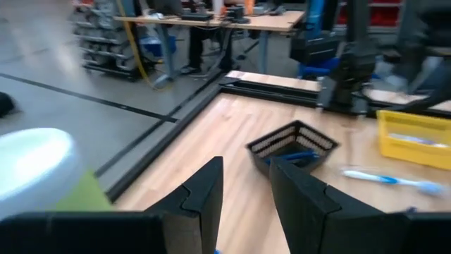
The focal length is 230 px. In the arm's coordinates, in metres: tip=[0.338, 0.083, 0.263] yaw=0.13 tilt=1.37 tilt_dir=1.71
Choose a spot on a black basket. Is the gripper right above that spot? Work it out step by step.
Black basket: pixel (297, 138)
Where the gripper would land: below the picture
Offset right in the picture ≈ 0.145 m
Offset up in the picture ≈ 0.355 m
Picture right, in the arm's axes = (cos(yaw), sin(yaw)) = (cos(0.13), sin(0.13)) = (0.992, 0.130)
Picture up, in the arm's axes = (-sin(yaw), cos(yaw)) = (-0.130, 0.992)
Move = offset right × picture right + offset up × picture up = 0.145 × (0.992, 0.130) + 0.355 × (-0.130, 0.992) = (0.098, 0.371) m
New position = tip + move = (0.338, 0.083) + (0.098, 0.371) = (0.436, 0.454) m
Length of the move = √(0.098² + 0.371²) = 0.384 m
Lined up (within 0.02 m)? 0.384 ≥ 0.02, so no
